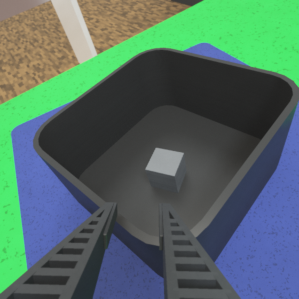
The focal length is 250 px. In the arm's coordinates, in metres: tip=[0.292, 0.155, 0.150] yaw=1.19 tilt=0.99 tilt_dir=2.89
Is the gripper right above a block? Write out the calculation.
Block: at (166, 170)
Going straight down, the gripper lands at: (160, 254)
Gap right in the picture: about 0.011 m
Gap up in the picture: about 0.064 m
Picture right, in the arm's axes = (cos(yaw), sin(yaw)) = (cos(1.19), sin(1.19)) = (0.372, 0.928)
Picture up, in the arm's axes = (-sin(yaw), cos(yaw)) = (-0.928, 0.372)
Move = gap right * picture right + gap up * picture up = 0.011 * (0.372, 0.928) + 0.064 * (-0.928, 0.372) = (-0.055, 0.034) m
Target = tip + move = (0.292, 0.155) + (-0.055, 0.034) = (0.237, 0.189) m
Length of the move = sqrt((-0.055)^2 + 0.034^2) = 0.065 m
Lined up (within 0.02 m)? 0.065 >= 0.02, so no
